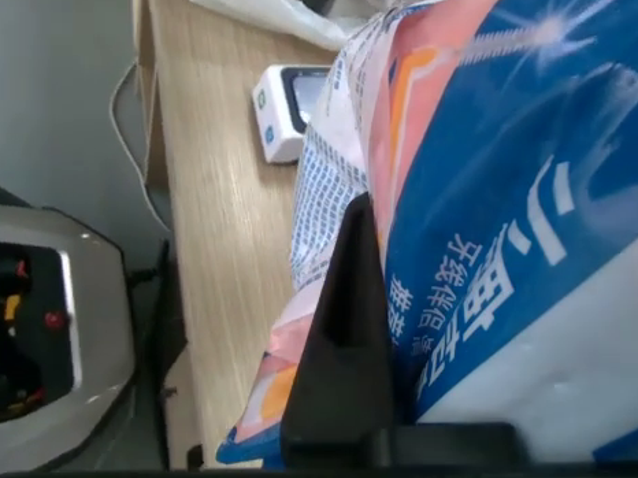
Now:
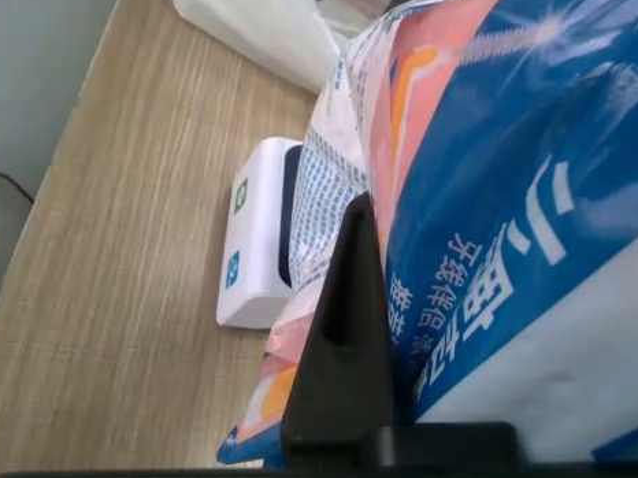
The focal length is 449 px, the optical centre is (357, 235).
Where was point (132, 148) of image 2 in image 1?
[198, 87]
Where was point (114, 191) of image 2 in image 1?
[199, 110]
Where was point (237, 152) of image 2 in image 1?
[248, 78]
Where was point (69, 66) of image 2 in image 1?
[32, 30]
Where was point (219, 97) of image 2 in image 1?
[228, 48]
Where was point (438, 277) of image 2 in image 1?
on the gripper
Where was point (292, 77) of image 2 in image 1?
[262, 25]
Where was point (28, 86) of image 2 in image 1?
[7, 57]
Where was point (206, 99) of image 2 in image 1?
[222, 51]
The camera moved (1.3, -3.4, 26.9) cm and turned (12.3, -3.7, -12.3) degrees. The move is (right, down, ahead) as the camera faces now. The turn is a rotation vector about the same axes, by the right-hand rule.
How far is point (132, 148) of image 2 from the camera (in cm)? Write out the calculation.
Same point in image 1: (198, 87)
Lens distortion: small
Corrected for the turn = (198, 87) rotated by (-12.3, 3.7, 12.3) degrees = (260, 164)
Shift in x = 260 − 132 = 128 px
Pixels from centre = 260 − 357 = -97 px
Depth = (focal length × move right − pixels from centre × move ahead) ÷ shift = (449 × 1.3 − (-97) × 26.9) ÷ 128 = (583.7 − (-2609.3)) ÷ 128 = 3193 ÷ 128 = 24.9 cm
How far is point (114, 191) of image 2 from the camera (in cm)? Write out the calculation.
Same point in image 1: (199, 110)
Lens distortion: small
Corrected for the turn = (199, 110) rotated by (-12.3, 3.7, 12.3) degrees = (255, 185)
Shift in x = 255 − 114 = 141 px
Pixels from centre = 255 − 357 = -102 px
Depth = (focal length × move right − pixels from centre × move ahead) ÷ shift = (449 × 1.3 − (-102) × 26.9) ÷ 141 = (583.7 − (-2743.8)) ÷ 141 = 3327.5 ÷ 141 = 23.6 cm
